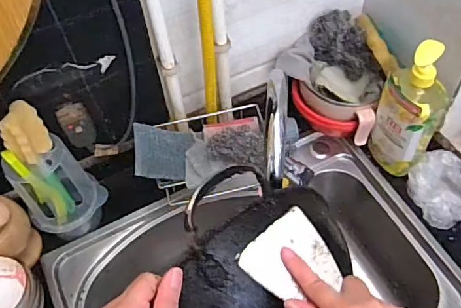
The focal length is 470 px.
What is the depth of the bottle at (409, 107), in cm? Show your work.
Opposite edges: (436, 40), (387, 172)
True span ≈ 22.6 cm
Span in the image = √((436 - 387)² + (172 - 40)²) = 141 px
Depth = focal length · true span / span in the image = 470 · 22.6 / 141 = 75.3 cm
